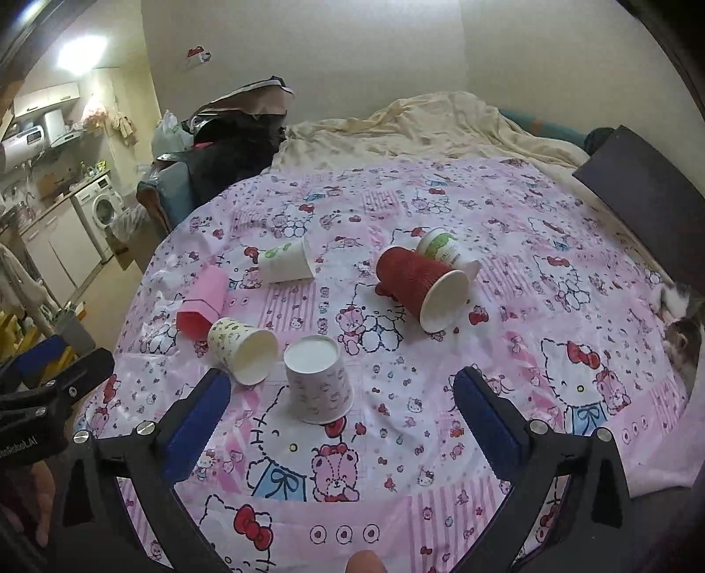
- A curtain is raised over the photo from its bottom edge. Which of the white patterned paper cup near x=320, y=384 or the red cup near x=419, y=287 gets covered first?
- the white patterned paper cup
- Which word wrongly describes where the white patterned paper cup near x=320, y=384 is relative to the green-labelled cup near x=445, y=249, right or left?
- right
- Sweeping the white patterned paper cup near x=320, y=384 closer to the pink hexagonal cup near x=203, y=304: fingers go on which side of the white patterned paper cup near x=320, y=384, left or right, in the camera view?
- right
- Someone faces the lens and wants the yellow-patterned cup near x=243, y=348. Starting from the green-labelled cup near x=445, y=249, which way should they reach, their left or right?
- right
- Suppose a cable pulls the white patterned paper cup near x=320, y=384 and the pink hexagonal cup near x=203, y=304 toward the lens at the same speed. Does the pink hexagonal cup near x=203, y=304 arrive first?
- no
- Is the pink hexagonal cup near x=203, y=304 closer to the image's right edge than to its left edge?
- no
